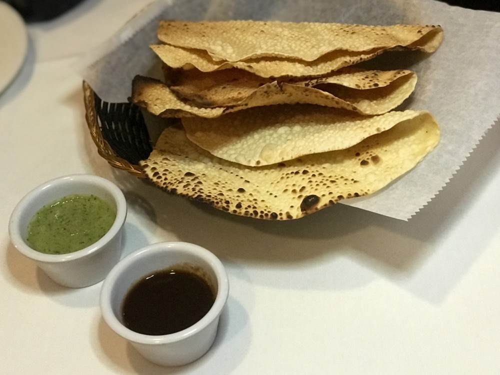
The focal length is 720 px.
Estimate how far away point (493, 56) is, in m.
0.43
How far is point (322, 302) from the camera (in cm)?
40.6
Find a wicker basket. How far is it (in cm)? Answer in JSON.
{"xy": [117, 132], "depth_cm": 47.3}
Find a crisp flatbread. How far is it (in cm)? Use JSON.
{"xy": [290, 176], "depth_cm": 42.0}
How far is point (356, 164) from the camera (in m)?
0.42
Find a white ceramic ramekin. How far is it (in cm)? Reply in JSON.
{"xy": [144, 267], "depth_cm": 39.4}
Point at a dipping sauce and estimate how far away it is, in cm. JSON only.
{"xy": [166, 302], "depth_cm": 38.7}
